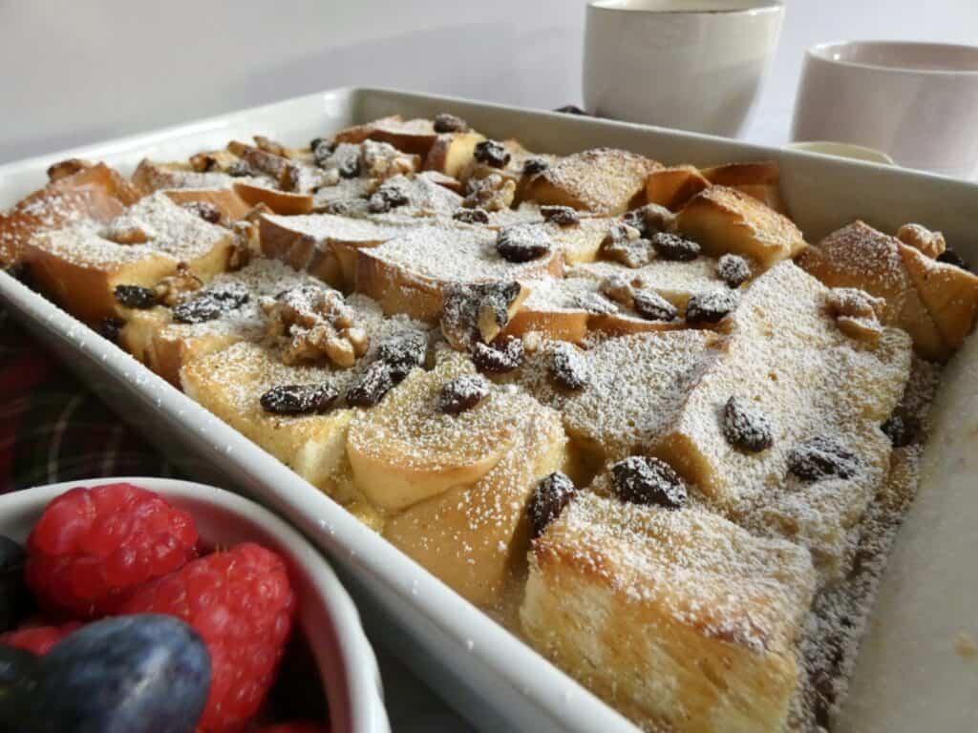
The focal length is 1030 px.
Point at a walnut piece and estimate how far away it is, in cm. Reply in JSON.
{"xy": [314, 326], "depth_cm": 22.3}
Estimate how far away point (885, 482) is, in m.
0.21
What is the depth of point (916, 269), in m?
0.24
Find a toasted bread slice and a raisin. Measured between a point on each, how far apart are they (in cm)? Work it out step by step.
Toasted bread slice: at (486, 512), depth: about 18.8 cm
Raisin: at (299, 399), depth: about 20.7 cm
Difference across the image: about 4.2 cm
Depth difference = 20.7 - 18.8 = 1.9 cm
Straight-line distance = sqrt(difference across the image^2 + depth difference^2) = sqrt(4.2^2 + 1.9^2) = 4.6 cm
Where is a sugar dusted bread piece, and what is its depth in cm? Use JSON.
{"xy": [796, 411], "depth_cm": 21.3}
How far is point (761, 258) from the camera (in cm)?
25.9
